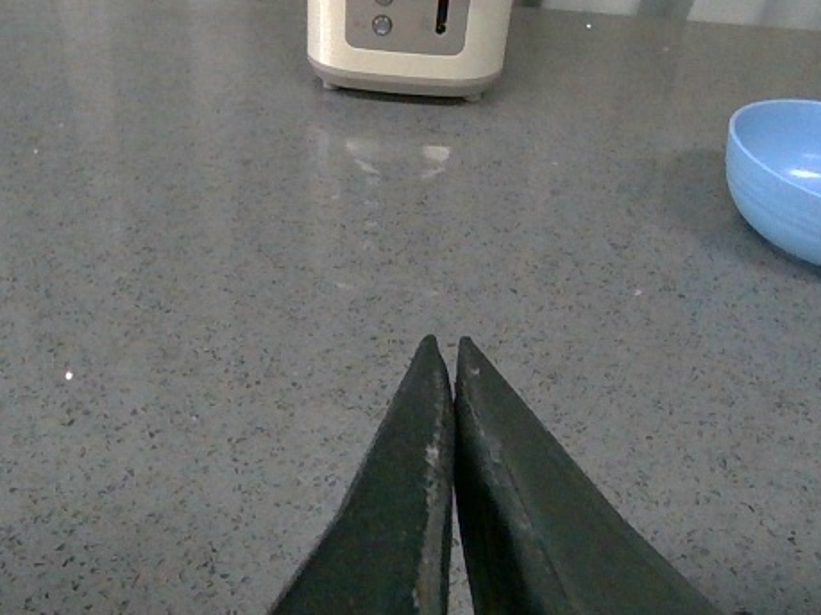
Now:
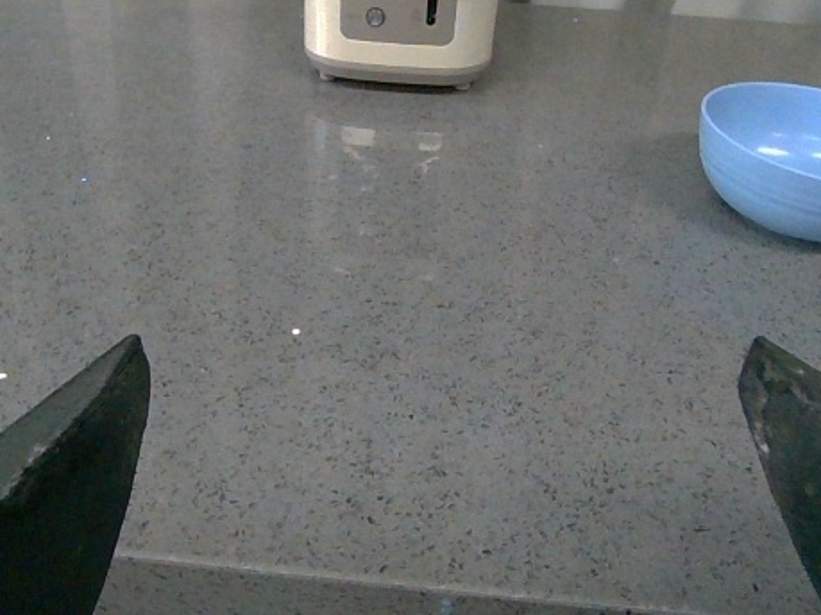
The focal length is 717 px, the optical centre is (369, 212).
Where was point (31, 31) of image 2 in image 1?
[23, 33]
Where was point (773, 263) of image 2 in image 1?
[806, 297]
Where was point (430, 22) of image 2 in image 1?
[439, 30]
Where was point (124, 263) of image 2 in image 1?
[112, 293]
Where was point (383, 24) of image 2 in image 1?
[390, 32]
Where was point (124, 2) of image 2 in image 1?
[121, 3]
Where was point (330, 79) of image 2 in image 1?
[333, 88]
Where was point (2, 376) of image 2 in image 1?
out of view
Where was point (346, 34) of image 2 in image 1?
[351, 43]
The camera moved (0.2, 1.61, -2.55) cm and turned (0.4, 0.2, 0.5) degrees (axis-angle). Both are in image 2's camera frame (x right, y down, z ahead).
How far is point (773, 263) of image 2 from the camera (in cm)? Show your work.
In image 1: (806, 297)
Lens distortion: small
Corrected for the turn = (806, 297) rotated by (-0.4, -0.2, -0.5) degrees = (804, 298)
Parallax in y = 298 - 263 = 35 px
Pixels from centre = 298 - 212 = 86 px
Depth = (focal length * move down - pixels from centre * move ahead) / parallax = (717 * 1.61 - 86 * (-2.55)) / 35 = (1154.37 - (-219.3)) / 35 = 1373.67 / 35 = 39.2 cm
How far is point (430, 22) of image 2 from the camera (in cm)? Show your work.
In image 1: (439, 30)
Lens distortion: small
Corrected for the turn = (439, 30) rotated by (-0.4, -0.2, -0.5) degrees = (435, 35)
Parallax in y = 35 - 22 = 13 px
Pixels from centre = 35 - 212 = -177 px
Depth = (focal length * move down - pixels from centre * move ahead) / parallax = (717 * 1.61 - (-177) * (-2.55)) / 13 = (1154.37 - 451.35) / 13 = 703.02 / 13 = 54.1 cm
